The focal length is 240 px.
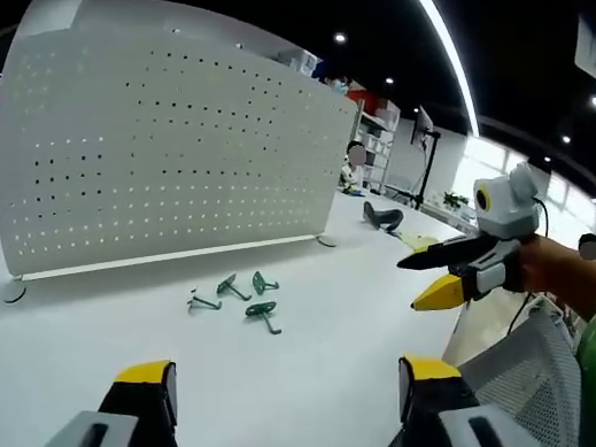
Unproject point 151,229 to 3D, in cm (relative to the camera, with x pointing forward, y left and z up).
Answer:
(33.8, 23.4, -0.4)

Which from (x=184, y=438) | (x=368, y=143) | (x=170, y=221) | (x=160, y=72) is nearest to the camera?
(x=184, y=438)

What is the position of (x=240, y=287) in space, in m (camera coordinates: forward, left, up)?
(0.357, 0.088, -0.098)

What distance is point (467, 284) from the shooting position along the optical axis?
0.16m

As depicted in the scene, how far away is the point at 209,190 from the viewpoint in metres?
0.39

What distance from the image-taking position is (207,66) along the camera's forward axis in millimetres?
296

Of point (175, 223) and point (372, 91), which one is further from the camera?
point (372, 91)

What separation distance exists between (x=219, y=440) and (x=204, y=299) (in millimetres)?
201

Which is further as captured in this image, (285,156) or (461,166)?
(461,166)

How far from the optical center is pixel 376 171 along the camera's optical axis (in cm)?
458.5

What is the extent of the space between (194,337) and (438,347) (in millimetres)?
364

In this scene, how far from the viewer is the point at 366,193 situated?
1.78m

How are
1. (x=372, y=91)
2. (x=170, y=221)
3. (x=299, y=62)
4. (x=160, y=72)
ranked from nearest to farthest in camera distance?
(x=160, y=72) < (x=170, y=221) < (x=299, y=62) < (x=372, y=91)

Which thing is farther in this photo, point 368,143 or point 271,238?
point 368,143

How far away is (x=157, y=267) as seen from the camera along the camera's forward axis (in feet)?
1.13

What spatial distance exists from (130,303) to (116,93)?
11.32 inches

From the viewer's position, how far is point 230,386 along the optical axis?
0.19 meters

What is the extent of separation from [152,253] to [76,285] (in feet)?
0.48

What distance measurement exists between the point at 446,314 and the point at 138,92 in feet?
2.18

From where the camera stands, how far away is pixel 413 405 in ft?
0.20

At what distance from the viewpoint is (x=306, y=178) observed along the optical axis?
1.754 ft

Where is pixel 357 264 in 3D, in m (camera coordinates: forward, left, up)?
(0.545, -0.139, -0.093)

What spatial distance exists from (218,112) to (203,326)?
0.32 meters
